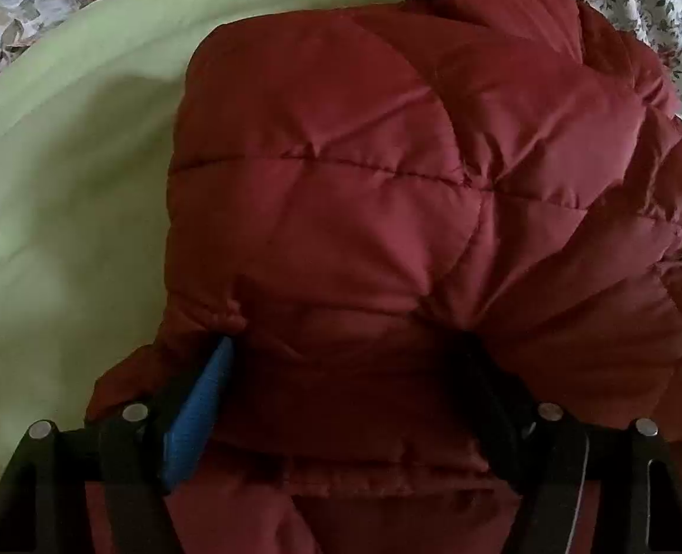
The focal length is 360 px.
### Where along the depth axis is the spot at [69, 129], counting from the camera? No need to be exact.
Its depth is about 17 centimeters.

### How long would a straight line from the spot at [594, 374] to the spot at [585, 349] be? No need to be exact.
Somewhere around 1 centimeter.

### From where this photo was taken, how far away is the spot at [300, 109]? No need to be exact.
9 centimeters or so.

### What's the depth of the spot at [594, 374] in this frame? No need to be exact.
The spot at [594, 374] sits about 9 centimeters away.

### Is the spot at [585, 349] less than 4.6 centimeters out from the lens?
no

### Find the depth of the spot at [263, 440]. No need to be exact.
About 9 centimeters from the camera.

